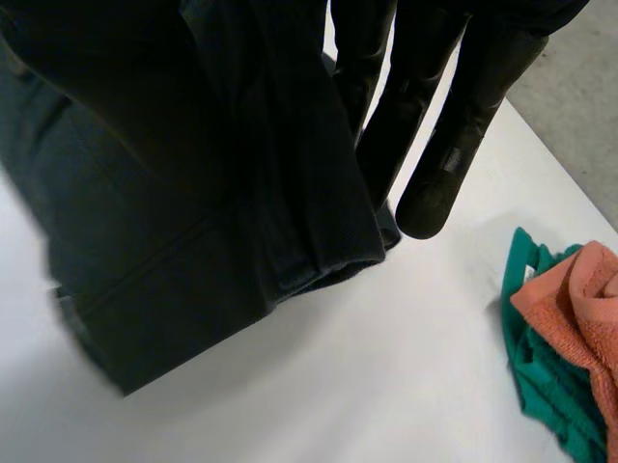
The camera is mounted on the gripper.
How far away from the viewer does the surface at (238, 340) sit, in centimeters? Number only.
21.6

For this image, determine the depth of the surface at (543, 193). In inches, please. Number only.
20.5

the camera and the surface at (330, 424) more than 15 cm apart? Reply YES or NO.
YES

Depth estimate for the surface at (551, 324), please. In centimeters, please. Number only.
27.5

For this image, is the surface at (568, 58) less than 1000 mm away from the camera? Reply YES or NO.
YES

